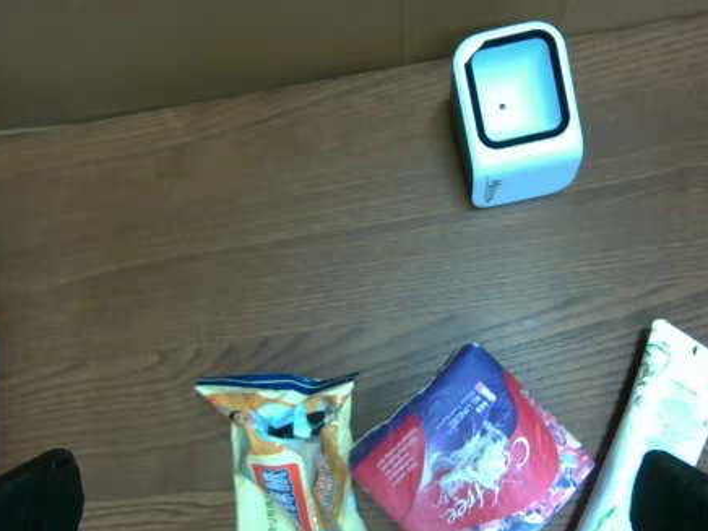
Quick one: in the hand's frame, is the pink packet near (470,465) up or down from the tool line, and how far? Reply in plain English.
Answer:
The gripper's vertical error to the pink packet near (470,465), expressed in its own frame, is 191 mm down.
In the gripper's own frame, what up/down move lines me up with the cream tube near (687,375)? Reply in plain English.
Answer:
In the gripper frame, the vertical correction needed to align with the cream tube near (687,375) is 157 mm down.
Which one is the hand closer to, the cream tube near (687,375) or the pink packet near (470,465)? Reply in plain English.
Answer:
Of the cream tube near (687,375) and the pink packet near (470,465), the fingers are closer to the pink packet.
